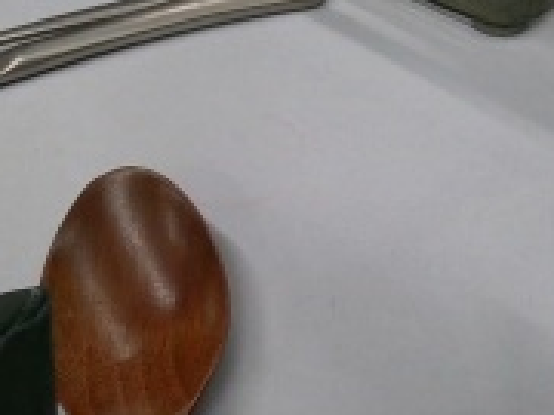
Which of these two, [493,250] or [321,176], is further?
[321,176]

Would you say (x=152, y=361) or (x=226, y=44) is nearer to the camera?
(x=152, y=361)

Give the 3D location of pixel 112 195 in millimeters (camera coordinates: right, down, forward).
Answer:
(-38, -3, 153)

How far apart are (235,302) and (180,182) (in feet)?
0.145

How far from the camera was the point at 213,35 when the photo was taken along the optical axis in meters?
0.232

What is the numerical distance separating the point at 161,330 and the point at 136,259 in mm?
18

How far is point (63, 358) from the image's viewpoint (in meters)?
0.130

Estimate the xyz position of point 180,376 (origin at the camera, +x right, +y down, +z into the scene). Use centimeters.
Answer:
(-1.9, 3.3, 12.8)

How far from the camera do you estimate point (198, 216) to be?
6.04 inches

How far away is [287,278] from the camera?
0.157 m

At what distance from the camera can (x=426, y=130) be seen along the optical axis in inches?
7.48

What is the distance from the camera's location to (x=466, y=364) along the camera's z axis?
138 millimetres

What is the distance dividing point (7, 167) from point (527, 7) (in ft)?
0.536

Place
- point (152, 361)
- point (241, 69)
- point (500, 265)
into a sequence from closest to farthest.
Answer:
point (152, 361) → point (500, 265) → point (241, 69)

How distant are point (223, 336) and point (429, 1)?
15.2 centimetres

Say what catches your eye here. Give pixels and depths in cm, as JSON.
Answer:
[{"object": "wooden spoon", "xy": [133, 305], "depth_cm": 13.5}]

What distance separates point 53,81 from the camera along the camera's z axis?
22.2cm

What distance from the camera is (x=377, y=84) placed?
0.677 ft
